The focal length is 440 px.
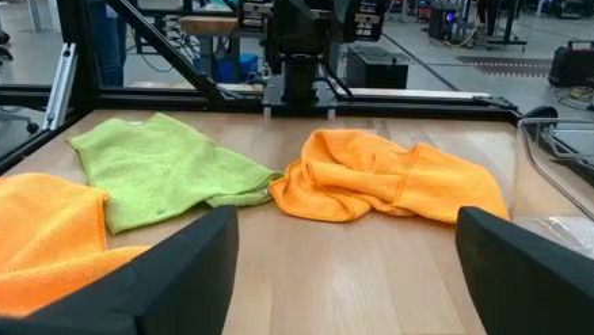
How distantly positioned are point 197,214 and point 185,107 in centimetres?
34.8

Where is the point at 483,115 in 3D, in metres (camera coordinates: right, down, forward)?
(0.326, -0.090, 0.759)

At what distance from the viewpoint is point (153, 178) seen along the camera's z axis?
1.654 feet

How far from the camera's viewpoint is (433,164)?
1.666ft

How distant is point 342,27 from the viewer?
52.6 centimetres

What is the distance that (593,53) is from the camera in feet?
12.44

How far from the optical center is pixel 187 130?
2.003 ft

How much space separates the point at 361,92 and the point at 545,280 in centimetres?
75.7

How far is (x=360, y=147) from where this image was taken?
539mm

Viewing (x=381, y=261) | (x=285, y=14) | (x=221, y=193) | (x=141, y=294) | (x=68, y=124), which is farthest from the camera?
(x=68, y=124)

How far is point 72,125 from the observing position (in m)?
0.68

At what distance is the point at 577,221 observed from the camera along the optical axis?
1.481 ft

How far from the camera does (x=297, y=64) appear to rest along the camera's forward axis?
2.376ft

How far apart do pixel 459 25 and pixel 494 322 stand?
5335mm

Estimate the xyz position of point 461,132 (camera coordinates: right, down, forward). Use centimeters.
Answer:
(26.1, -5.6, 69.1)

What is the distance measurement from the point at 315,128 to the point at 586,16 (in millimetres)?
5320

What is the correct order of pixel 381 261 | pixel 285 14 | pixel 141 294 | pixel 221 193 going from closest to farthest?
pixel 141 294
pixel 381 261
pixel 221 193
pixel 285 14

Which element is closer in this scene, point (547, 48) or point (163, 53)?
point (163, 53)

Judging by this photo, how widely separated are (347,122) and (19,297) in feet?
1.68

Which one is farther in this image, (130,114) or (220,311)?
(130,114)

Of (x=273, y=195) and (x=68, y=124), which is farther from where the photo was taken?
(x=68, y=124)

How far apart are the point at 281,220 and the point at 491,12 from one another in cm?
504.8

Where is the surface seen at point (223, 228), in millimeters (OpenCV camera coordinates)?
(-16, 13, 94)
